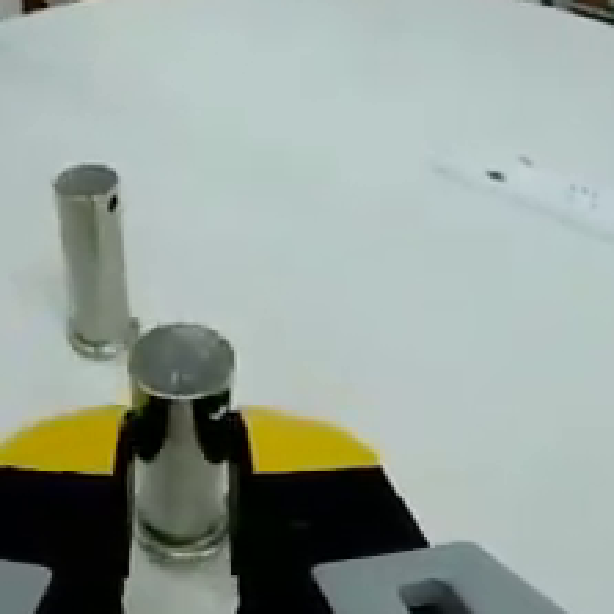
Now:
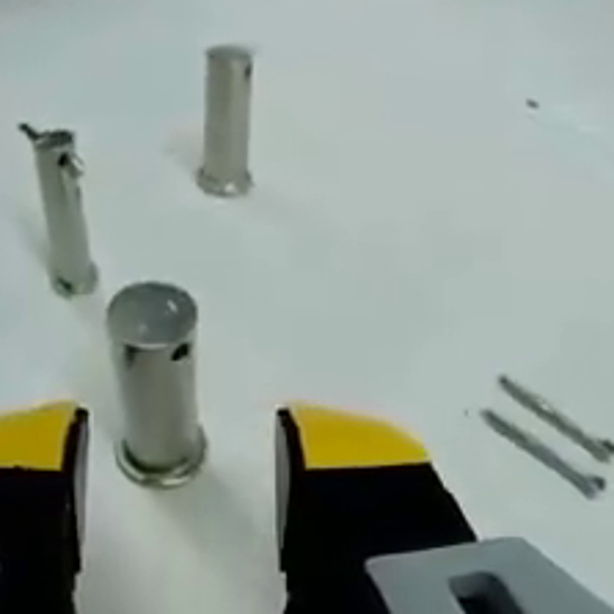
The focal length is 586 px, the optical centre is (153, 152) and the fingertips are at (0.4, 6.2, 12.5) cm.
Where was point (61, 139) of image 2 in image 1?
out of view
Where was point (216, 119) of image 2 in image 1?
[81, 263]
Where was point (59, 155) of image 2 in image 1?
out of view
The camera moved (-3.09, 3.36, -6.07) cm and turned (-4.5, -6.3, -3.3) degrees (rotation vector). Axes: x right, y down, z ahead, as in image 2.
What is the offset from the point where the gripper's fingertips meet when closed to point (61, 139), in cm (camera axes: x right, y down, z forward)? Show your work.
Same point in image 1: out of view, so can't triangulate
Depth by eye ≈ 18.5 cm
Right of the camera = (x − centre x) × depth ÷ focal length = (61 − 153) × 18.5 ÷ 586 = -2.9 cm
Down from the camera = (y − centre y) × depth ÷ focal length = (139 − 152) × 18.5 ÷ 586 = -0.4 cm
From the fingertips = (right, down, depth) − fingertips = (-2.9, -0.4, 18.5) − (0.4, 6.2, 12.5) = (-3.3, -6.6, 6.0) cm
Between the fingers? no
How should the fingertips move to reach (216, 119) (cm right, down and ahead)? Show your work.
Same point in image 1: (81, 263)
Lens distortion: small
With the camera's turn undone = (81, 263) rotated by (4.5, 6.3, 3.3) degrees = (141, 213)
Disparity in y = 213 − 119 = 94 px
Pixels from centre = 213 − 152 = 61 px
Depth = (focal length × move down − pixels from centre × move ahead) ÷ disparity = (586 × 3.36 − 61 × (-6.07)) ÷ 94 = (1968.96 − (-370.27)) ÷ 94 = 2339.23 ÷ 94 = 24.9 cm
Right of the camera = (x − centre x) × depth ÷ focal length = (216 − 153) × 24.9 ÷ 586 = 2.7 cm
Down from the camera = (y − centre y) × depth ÷ focal length = (119 − 152) × 24.9 ÷ 586 = -1.4 cm
From the fingertips = (right, down, depth) − fingertips = (2.7, -1.4, 24.9) − (0.4, 6.2, 12.5) = (2.3, -7.6, 12.4) cm
Between the fingers? no
